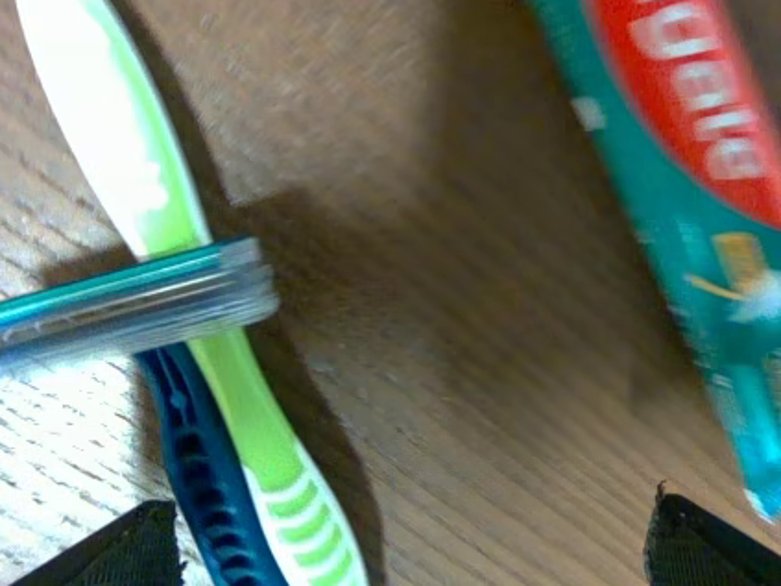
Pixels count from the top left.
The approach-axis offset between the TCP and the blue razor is 0.8 centimeters.
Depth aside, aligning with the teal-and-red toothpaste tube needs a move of 5.1 centimeters right and 4.4 centimeters up.
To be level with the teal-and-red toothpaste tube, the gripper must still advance 1.9 centimeters.
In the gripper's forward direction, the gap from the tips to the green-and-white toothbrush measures 0.8 centimeters.
